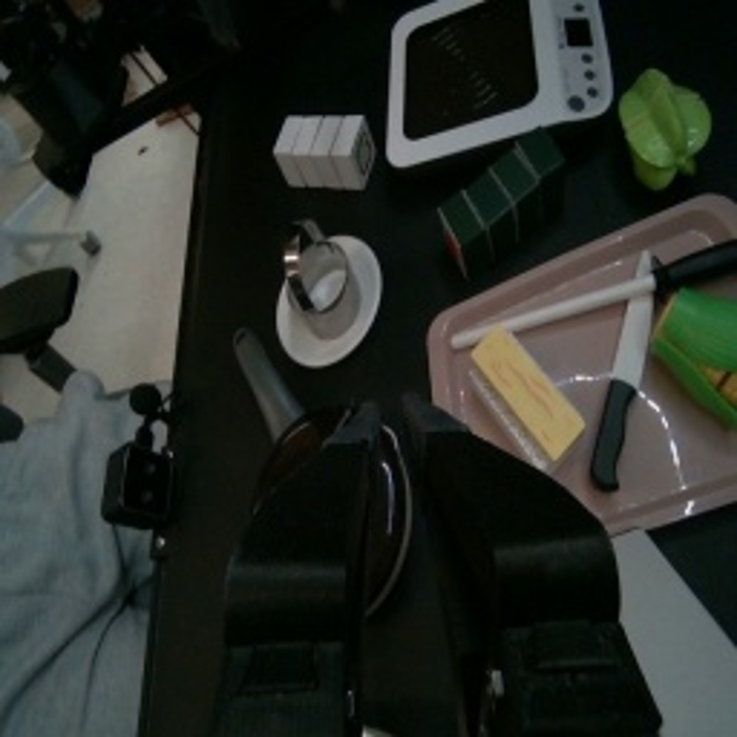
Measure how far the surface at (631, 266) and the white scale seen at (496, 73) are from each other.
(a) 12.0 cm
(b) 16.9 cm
b
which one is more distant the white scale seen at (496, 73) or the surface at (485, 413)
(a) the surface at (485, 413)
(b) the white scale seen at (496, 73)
b
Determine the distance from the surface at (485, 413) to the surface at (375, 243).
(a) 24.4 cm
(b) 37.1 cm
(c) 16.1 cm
c
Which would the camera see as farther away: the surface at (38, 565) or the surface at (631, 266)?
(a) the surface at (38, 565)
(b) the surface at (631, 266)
a
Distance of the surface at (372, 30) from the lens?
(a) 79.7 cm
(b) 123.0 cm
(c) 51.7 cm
c
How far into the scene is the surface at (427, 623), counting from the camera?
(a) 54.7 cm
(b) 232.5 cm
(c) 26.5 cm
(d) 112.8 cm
c
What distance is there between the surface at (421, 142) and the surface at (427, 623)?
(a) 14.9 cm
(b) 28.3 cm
b
